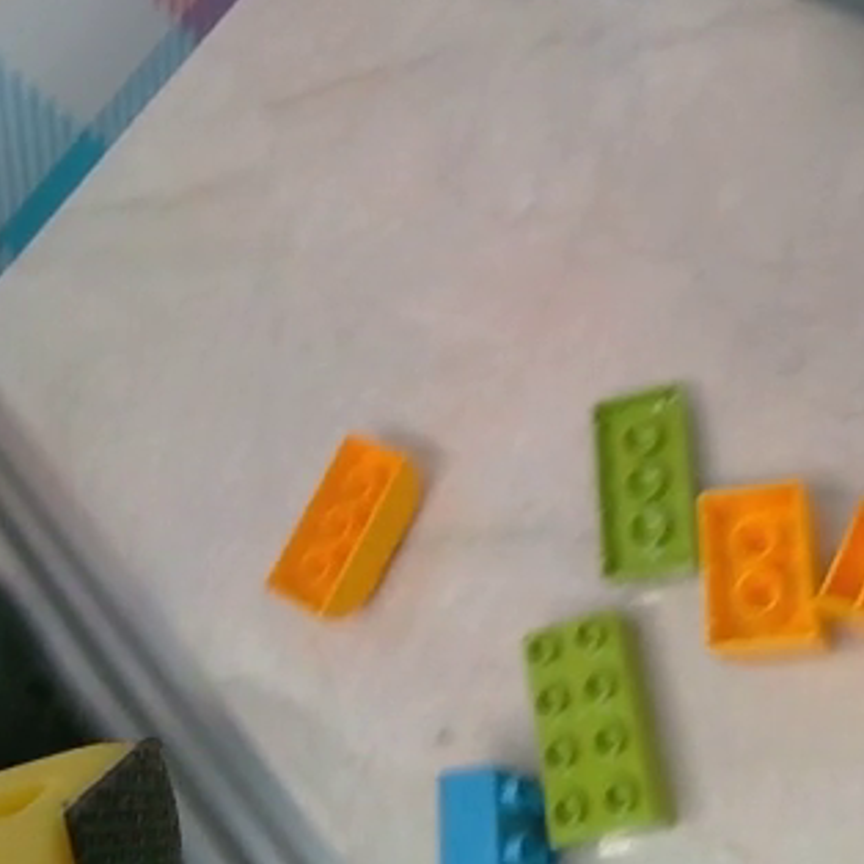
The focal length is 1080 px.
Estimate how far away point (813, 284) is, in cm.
36.9
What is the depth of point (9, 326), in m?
0.575
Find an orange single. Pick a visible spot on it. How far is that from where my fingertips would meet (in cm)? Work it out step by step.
Where the fingertips would meet: at (571, 796), depth: about 9.3 cm
Orange single: at (342, 524), depth: about 39.5 cm
Forward = object depth - fingertip depth = 39.5 - 9.3 = 30.2 cm
Right of the fingertips: about -7.9 cm
Down from the fingertips: about 1.4 cm
Straight-line distance = sqrt(forward^2 + right^2 + down^2) = sqrt(30.2^2 + (-7.9)^2 + 1.4^2) = 31.2 cm
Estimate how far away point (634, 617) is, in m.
0.345
